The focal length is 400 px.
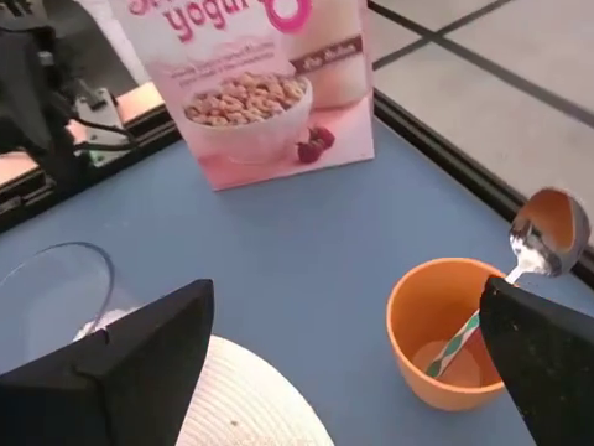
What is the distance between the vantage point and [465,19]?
6.788 ft

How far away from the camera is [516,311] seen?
87mm

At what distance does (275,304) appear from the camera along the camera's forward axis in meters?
0.37

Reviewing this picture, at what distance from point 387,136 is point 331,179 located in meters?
0.09

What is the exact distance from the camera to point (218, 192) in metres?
0.47

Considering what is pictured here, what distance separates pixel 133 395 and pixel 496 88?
1.94 m

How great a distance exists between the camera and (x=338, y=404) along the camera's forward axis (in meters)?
0.31

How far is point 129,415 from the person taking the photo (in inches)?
2.61

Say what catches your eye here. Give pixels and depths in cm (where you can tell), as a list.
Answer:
- orange cup (441, 333)
- silver spoon (545, 236): 19.8 cm

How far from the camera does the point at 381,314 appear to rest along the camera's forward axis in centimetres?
34.4

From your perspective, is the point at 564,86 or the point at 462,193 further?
the point at 564,86

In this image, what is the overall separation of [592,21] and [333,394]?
2.30m

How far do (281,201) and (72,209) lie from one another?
274 millimetres

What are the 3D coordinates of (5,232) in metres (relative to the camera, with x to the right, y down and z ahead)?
(-0.366, 0.012, 0.502)

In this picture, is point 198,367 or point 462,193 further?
point 462,193

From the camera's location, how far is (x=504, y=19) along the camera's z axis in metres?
1.99

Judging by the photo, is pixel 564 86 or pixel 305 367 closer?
pixel 305 367

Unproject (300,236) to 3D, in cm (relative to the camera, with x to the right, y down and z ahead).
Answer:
(0.4, 1.3, 40.9)
